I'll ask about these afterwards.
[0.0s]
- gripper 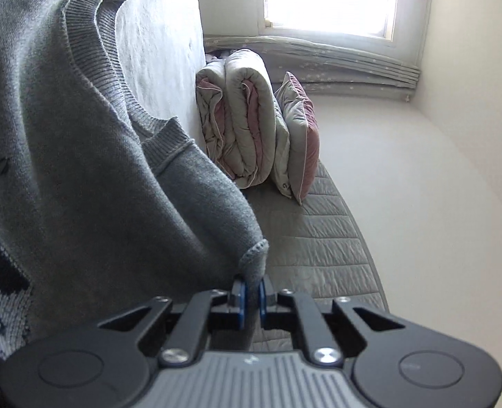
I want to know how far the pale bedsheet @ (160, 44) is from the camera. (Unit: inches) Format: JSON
{"answer_in": 13.3}
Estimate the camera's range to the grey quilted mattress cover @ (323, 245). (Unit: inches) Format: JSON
{"answer_in": 41.3}
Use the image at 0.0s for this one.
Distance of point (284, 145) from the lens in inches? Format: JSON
{"answer_in": 38.9}
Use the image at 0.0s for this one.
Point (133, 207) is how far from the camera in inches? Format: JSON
{"answer_in": 4.6}
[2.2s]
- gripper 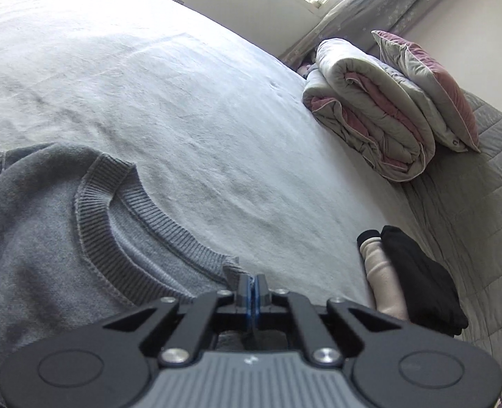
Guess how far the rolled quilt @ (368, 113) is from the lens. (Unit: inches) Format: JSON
{"answer_in": 28.1}
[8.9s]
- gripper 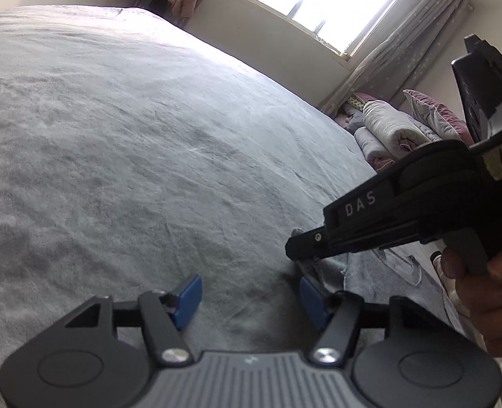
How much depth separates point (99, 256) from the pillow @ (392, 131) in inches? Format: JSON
{"answer_in": 30.3}
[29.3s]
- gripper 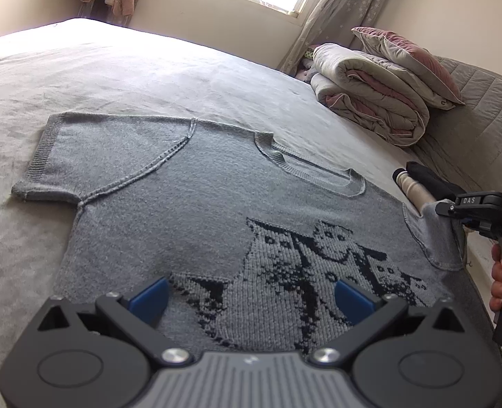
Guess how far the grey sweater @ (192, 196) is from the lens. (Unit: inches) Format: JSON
{"answer_in": 8.4}
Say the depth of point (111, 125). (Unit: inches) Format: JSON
{"answer_in": 10.0}
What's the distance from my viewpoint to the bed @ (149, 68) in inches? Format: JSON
{"answer_in": 20.0}
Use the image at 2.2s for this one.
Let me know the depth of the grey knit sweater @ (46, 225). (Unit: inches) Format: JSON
{"answer_in": 5.1}
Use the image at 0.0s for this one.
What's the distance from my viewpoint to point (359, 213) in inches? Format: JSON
{"answer_in": 50.5}
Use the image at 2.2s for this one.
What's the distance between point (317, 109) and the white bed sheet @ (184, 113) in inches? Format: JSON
{"answer_in": 20.6}
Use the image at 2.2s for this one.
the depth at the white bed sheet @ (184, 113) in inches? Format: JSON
{"answer_in": 12.6}
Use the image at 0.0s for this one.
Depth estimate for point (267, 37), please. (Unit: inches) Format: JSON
{"answer_in": 72.4}
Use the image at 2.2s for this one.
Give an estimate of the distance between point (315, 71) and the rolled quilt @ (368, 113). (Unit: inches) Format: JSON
{"answer_in": 17.3}
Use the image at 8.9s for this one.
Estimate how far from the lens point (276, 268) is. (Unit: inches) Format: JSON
{"answer_in": 8.2}
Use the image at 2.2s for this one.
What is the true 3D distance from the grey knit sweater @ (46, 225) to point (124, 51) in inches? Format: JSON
{"answer_in": 13.5}
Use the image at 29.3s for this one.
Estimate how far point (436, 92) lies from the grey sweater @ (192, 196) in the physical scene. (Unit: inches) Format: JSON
{"answer_in": 47.7}
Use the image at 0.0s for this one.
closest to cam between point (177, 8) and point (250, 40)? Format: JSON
{"answer": "point (177, 8)"}
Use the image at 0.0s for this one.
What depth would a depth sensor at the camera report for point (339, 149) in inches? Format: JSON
{"answer_in": 67.1}
